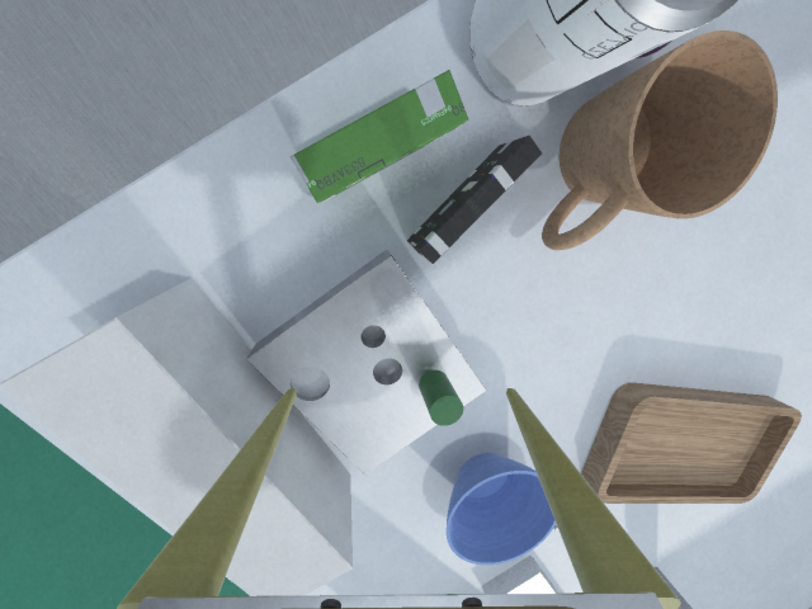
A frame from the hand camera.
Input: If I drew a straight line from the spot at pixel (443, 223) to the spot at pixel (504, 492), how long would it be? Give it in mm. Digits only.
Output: 258
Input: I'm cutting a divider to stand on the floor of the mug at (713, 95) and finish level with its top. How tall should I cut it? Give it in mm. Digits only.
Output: 65
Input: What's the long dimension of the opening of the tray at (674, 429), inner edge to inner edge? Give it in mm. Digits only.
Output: 182
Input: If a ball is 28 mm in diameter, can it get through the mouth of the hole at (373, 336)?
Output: No
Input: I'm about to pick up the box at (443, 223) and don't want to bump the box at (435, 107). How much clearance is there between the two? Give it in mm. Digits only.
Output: 31
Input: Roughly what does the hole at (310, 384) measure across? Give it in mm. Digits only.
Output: 26
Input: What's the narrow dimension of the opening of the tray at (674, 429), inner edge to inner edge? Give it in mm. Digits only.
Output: 97
